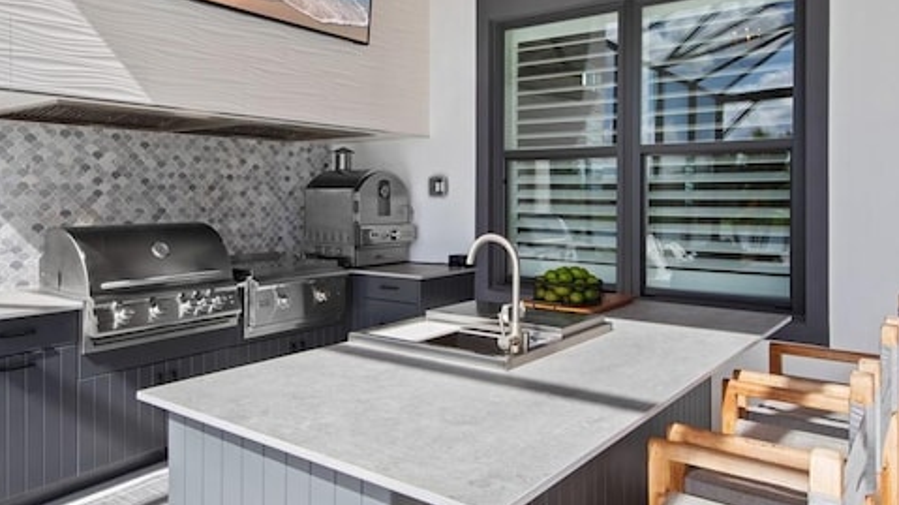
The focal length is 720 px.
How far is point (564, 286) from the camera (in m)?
3.109
